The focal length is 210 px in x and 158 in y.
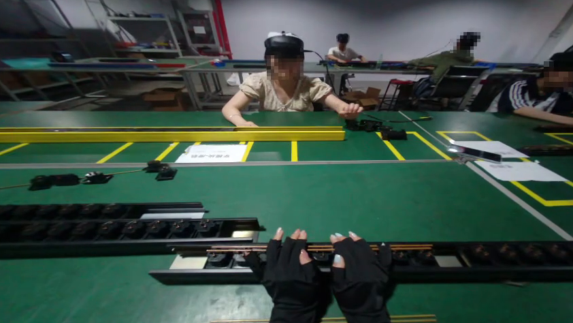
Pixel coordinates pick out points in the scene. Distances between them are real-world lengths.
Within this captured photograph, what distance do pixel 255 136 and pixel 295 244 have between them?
0.601 m

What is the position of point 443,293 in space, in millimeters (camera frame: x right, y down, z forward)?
(261, 291, 338)

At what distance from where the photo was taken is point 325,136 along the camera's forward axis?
0.837m

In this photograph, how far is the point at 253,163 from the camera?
0.739m

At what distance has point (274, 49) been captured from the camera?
929 millimetres

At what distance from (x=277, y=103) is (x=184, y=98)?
9.805 feet

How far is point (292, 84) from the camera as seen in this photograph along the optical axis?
1.129 metres

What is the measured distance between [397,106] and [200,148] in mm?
3602

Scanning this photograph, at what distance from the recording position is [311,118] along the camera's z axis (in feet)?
3.682

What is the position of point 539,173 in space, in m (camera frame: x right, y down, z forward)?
(0.839, 0.055, 0.620)

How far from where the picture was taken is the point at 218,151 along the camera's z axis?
2.649ft

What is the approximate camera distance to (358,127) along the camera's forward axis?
3.222 feet

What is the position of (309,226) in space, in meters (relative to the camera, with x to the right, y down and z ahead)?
(0.052, 0.194, 0.484)

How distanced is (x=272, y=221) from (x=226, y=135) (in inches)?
19.60

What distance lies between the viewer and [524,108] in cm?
112.0

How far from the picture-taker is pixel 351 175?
64.6cm
